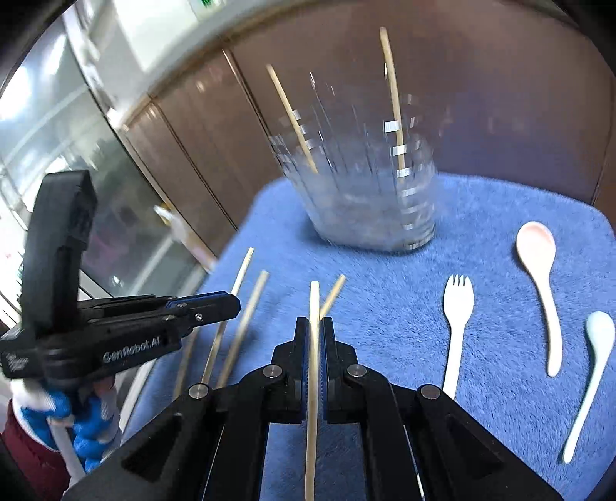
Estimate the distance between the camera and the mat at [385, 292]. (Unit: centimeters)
around 21.5 centimeters
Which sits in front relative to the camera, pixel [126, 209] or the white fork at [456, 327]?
the white fork at [456, 327]
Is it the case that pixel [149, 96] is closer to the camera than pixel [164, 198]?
yes
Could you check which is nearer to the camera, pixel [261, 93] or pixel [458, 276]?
pixel [458, 276]
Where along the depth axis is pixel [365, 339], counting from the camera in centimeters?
around 19.4 centimeters
